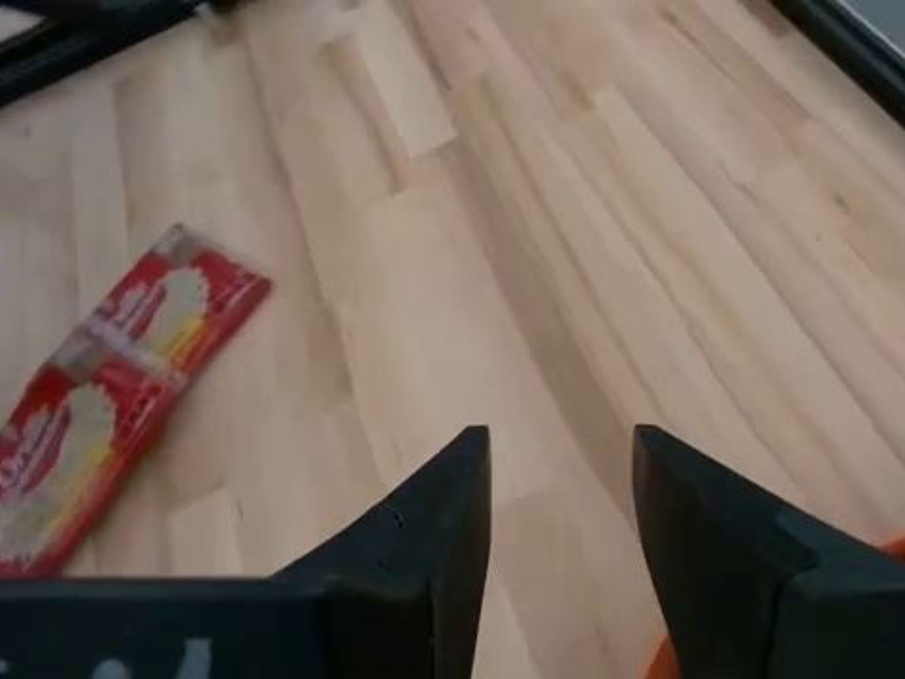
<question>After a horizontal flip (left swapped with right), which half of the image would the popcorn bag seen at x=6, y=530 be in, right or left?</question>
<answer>right</answer>
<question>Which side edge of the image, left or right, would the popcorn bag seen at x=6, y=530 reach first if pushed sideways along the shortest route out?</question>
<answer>left</answer>
